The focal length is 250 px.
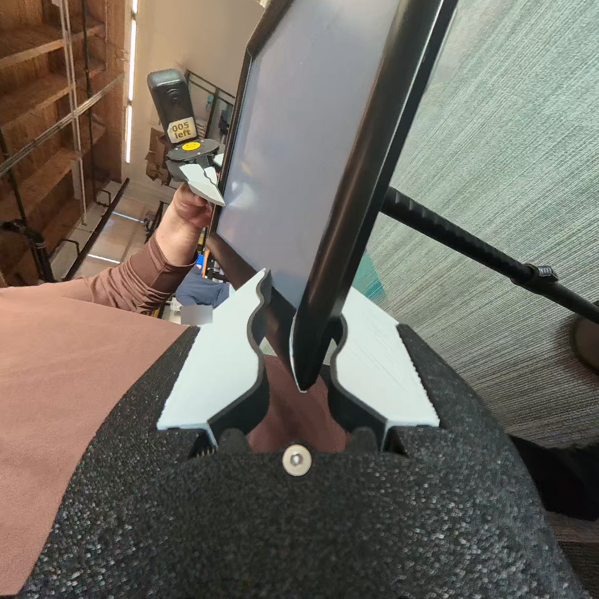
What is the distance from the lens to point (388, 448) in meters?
0.065

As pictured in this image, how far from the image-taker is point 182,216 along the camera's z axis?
1.357 feet

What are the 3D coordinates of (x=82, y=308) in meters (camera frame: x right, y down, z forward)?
(-0.302, 0.013, 0.351)

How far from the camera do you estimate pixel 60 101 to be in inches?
161.34

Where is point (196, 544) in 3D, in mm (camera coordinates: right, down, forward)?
(-17, 40, 41)

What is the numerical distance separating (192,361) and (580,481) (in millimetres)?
1001

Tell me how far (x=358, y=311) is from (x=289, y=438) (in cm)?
26.2

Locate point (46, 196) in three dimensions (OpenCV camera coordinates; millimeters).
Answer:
(-4181, -1703, 4150)

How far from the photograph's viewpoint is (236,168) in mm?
264

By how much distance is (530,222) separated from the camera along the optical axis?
0.895m

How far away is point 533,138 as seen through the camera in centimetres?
94.4

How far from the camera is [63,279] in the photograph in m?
4.584

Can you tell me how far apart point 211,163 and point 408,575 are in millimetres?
427

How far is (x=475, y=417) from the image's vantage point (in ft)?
0.210

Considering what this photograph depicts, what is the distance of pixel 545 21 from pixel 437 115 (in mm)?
447

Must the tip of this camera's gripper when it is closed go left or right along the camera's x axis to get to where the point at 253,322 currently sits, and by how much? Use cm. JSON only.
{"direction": "left", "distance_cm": 1.7}

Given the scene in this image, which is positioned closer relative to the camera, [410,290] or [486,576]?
[486,576]

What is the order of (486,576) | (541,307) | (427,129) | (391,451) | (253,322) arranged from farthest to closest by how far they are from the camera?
(427,129) > (541,307) > (253,322) > (391,451) > (486,576)

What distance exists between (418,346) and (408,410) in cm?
2.7

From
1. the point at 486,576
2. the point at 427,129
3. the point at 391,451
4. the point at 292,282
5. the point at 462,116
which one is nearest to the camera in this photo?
the point at 486,576

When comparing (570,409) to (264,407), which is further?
(570,409)

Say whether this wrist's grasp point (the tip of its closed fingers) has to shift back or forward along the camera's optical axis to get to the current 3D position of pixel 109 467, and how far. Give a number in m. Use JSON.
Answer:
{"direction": "back", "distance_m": 0.099}

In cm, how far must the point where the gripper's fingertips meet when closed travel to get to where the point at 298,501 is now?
11.8

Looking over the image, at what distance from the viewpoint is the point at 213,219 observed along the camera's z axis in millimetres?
312

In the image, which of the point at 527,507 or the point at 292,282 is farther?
the point at 292,282

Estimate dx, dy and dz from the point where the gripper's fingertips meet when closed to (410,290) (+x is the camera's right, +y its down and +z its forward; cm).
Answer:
(56.4, -3.1, 112.7)

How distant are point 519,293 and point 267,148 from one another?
1.049 meters
